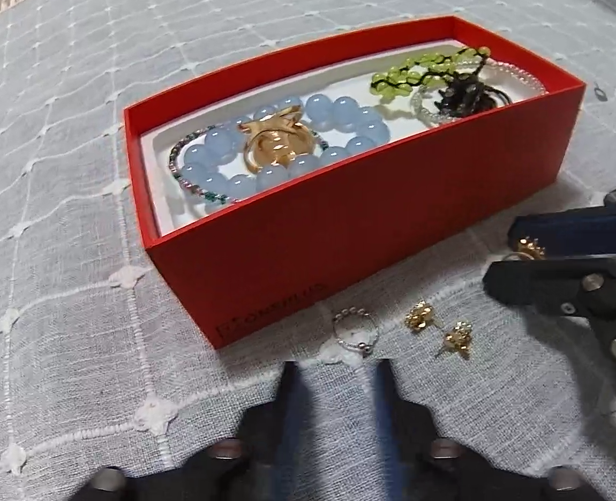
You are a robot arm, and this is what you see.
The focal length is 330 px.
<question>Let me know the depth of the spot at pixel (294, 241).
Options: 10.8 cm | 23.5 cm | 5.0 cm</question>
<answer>10.8 cm</answer>
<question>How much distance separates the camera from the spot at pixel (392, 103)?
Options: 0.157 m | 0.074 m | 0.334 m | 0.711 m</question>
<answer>0.157 m</answer>
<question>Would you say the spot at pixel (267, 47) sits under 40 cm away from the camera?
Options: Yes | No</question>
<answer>Yes</answer>
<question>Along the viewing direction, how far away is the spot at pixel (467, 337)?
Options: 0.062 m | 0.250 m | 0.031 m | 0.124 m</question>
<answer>0.124 m</answer>
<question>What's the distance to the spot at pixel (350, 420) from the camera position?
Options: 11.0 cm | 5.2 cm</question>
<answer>11.0 cm</answer>
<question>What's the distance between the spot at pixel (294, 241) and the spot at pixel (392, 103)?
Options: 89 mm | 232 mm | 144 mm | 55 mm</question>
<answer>89 mm</answer>
